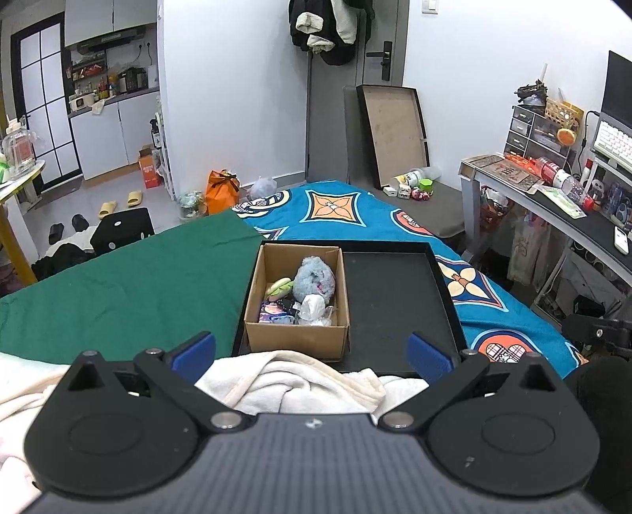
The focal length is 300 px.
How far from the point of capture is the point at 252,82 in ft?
4.955

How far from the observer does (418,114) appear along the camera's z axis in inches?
44.78

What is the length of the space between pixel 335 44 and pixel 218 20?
683 millimetres

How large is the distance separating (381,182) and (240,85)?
1101 millimetres

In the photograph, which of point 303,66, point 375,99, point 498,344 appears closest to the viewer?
point 498,344

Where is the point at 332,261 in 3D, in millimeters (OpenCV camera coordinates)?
(39, -5, 570)

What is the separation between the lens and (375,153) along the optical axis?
1.028 meters

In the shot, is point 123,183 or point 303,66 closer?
point 303,66

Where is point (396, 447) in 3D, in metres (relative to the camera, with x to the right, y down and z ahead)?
(0.017, 0.037, 0.050)

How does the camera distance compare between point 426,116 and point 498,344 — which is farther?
point 426,116

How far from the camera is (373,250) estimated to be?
0.699m

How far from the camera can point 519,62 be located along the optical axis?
2.145 feet

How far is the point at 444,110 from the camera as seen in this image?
1.032 meters

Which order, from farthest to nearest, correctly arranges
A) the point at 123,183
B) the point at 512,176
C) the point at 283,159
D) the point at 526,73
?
the point at 123,183
the point at 283,159
the point at 526,73
the point at 512,176

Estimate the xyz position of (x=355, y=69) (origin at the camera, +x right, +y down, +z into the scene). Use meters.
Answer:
(0.232, -1.049, 1.329)

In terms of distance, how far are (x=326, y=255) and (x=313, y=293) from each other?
9.8 cm

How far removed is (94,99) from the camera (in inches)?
72.07

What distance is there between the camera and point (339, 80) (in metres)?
1.462

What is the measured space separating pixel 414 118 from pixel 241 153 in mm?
1095

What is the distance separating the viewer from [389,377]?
1.372 ft

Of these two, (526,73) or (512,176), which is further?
(526,73)

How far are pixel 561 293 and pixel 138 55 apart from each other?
3665mm

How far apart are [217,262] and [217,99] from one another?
128.0 cm
